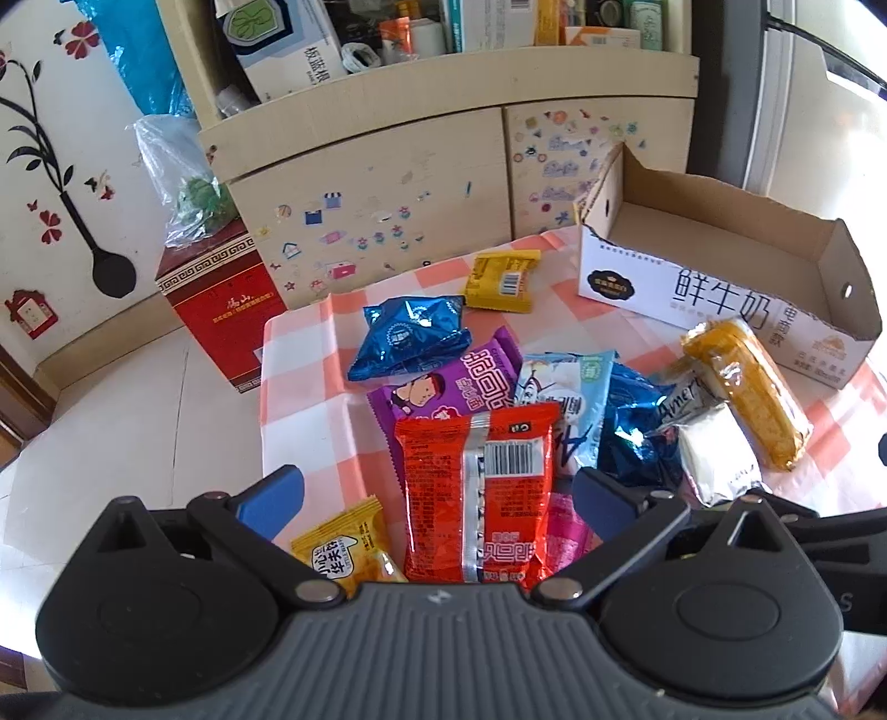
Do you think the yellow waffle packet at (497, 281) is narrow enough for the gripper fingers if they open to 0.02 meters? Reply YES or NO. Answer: NO
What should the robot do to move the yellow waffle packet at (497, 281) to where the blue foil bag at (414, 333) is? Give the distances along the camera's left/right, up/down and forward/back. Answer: 0.071 meters to the left; 0.054 meters down; 0.064 meters back
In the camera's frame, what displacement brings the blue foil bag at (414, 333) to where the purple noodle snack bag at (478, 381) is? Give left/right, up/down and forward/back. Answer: 0.044 meters to the right; 0.034 meters down; 0.031 meters back
